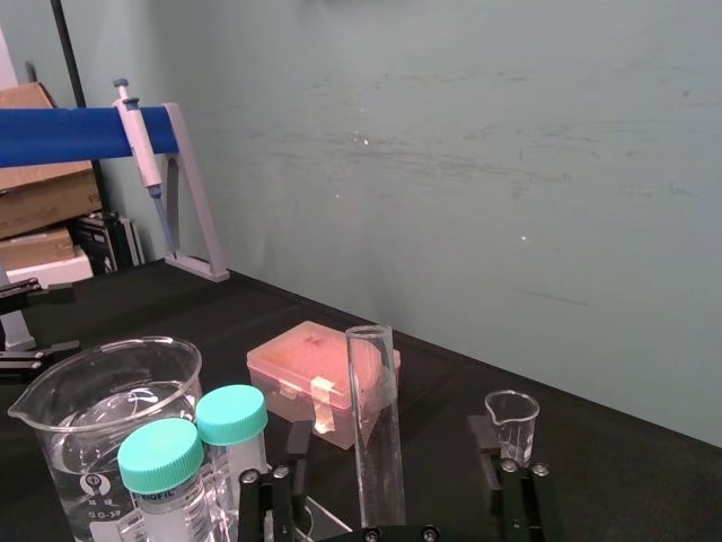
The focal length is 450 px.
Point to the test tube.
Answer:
(373, 395)

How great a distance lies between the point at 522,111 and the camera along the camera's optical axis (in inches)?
25.23

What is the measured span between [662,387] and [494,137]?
0.439 meters

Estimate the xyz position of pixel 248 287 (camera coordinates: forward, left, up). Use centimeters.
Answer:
(69.9, 18.3, -1.4)

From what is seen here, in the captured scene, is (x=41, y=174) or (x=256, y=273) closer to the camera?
(x=256, y=273)

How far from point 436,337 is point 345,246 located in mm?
275

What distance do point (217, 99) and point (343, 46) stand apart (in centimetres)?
45.0

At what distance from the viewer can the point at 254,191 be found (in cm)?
112.7

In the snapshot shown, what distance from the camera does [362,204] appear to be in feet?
2.958

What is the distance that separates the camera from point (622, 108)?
56.0cm

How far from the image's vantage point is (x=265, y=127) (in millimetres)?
1024

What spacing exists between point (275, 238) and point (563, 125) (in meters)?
0.733

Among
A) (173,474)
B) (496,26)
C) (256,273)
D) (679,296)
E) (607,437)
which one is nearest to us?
(173,474)

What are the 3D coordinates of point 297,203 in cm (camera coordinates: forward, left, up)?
(103.2, 15.8, 17.3)

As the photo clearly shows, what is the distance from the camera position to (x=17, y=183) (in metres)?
1.488

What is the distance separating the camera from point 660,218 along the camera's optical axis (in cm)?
56.9

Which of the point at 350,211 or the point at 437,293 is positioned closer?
the point at 437,293

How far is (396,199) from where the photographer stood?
84.0 cm
